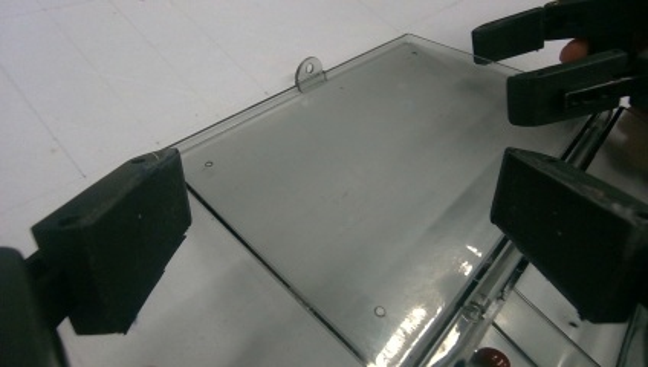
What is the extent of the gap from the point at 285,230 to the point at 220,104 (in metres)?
0.074

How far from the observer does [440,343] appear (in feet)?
0.276

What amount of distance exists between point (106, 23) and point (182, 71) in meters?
0.051

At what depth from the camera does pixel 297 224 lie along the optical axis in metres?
0.141

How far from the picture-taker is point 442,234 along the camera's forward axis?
0.155 metres

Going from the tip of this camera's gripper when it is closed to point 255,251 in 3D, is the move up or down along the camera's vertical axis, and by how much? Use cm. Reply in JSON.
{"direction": "down", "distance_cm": 3.1}

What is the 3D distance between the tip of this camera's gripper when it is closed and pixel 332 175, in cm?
5.1

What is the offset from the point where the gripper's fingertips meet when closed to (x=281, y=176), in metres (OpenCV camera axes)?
(-0.024, 0.001, 0.044)

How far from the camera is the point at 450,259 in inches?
5.86

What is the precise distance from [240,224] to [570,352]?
0.147 m

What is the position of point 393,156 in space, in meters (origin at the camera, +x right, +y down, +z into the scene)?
(0.036, -0.014, 0.174)

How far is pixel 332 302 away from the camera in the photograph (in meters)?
0.127

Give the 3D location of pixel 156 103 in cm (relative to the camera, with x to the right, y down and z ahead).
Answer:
(-7.9, -3.8, 15.6)

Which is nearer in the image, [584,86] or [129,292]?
[129,292]

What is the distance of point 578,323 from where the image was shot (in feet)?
0.479

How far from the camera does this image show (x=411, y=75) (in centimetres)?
21.5

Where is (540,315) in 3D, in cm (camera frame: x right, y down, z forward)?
(9.4, 5.8, 14.3)

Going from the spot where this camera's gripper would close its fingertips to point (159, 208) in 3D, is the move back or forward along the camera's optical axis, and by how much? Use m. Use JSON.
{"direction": "back", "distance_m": 0.035}

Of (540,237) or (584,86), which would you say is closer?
(540,237)

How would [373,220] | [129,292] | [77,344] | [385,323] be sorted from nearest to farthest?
[129,292]
[77,344]
[385,323]
[373,220]

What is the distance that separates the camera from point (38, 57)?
154 millimetres

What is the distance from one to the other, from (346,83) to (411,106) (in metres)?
0.042

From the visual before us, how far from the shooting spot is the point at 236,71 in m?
0.180

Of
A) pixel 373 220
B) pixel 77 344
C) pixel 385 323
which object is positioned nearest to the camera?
pixel 77 344

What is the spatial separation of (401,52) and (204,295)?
0.637ft

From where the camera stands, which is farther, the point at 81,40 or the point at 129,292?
the point at 81,40

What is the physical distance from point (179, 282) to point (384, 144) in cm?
11.7
